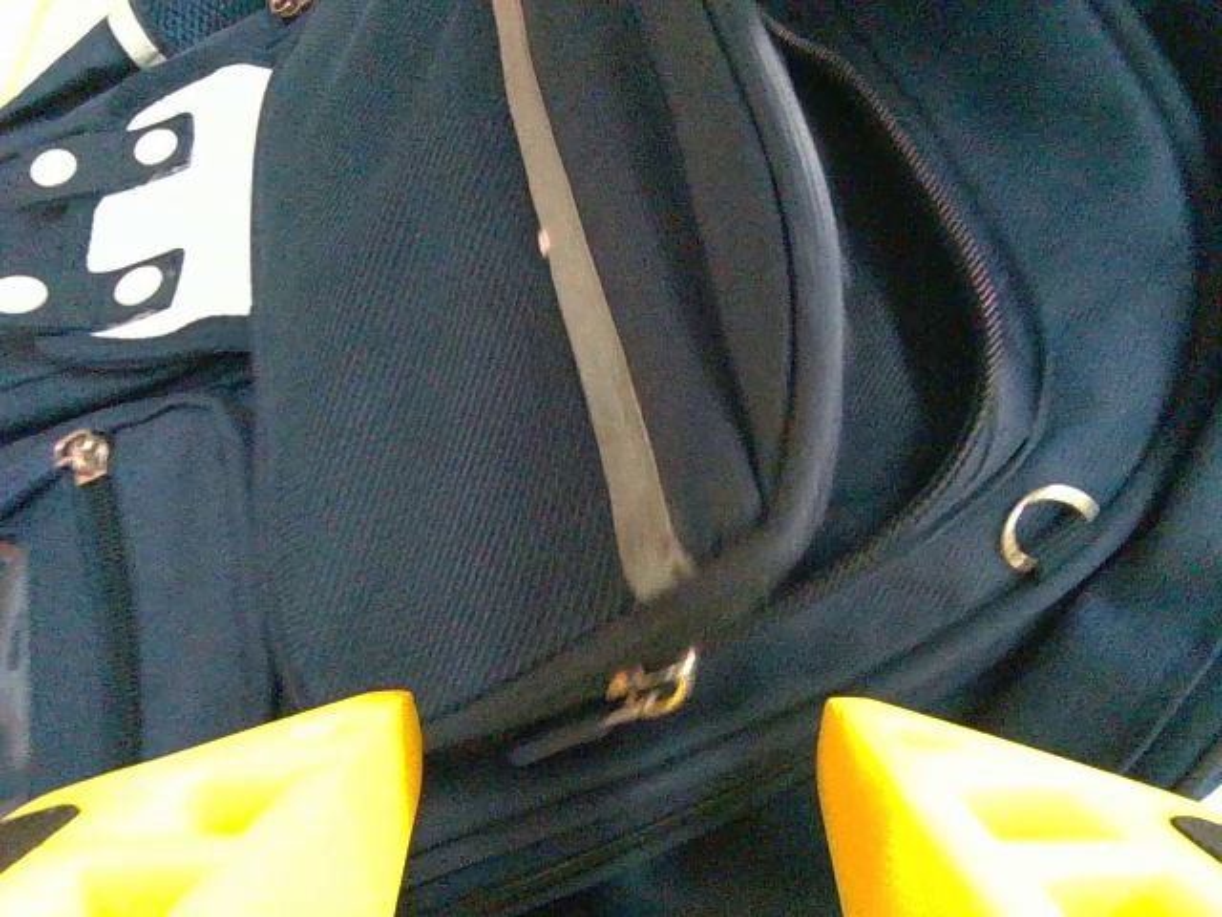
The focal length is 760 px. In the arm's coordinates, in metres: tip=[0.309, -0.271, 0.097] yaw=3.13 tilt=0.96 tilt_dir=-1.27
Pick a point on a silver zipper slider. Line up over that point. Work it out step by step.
Silver zipper slider: pixel (83, 449)
Going straight down, the gripper lands at: (708, 755)
Gap right in the picture ≈ -0.156 m
Gap up in the picture ≈ 0.075 m
Picture right, in the arm's axes = (cos(yaw), sin(yaw)) = (cos(3.13), sin(3.13)) = (-1.000, 0.012)
Picture up, in the arm's axes = (-sin(yaw), cos(yaw)) = (-0.012, -1.000)
Move = gap right × picture right + gap up × picture up = -0.156 × (-1.000, 0.012) + 0.075 × (-0.012, -1.000) = (0.155, -0.077) m
Goal = tip + move = (0.309, -0.271) + (0.155, -0.077) = (0.464, -0.348) m
Distance to move = √(0.155² + (-0.077)²) = 0.173 m
Lined up before the move (within 0.02 m)? 0.173 ≥ 0.02, so no
